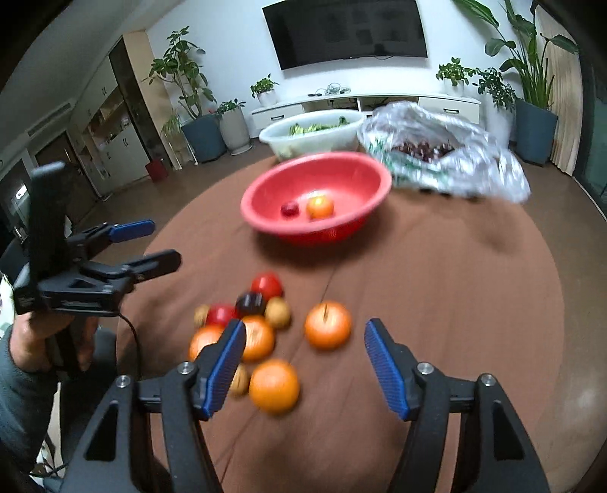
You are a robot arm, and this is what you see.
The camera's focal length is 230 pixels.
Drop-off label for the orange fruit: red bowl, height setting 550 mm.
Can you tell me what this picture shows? It shows a round, brown-covered table in a living room, with fruit, a red bowl, a pale bowl of greens and a clear plastic bag on it, and gripper jaws reaching in from the edges.
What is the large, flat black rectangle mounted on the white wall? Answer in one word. Television
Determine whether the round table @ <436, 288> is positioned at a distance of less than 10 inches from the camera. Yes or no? Yes
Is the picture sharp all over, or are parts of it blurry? Parts of it are blurry, including the items on the near side of the table.
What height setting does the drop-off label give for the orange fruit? The label gives a height setting of 550 mm.
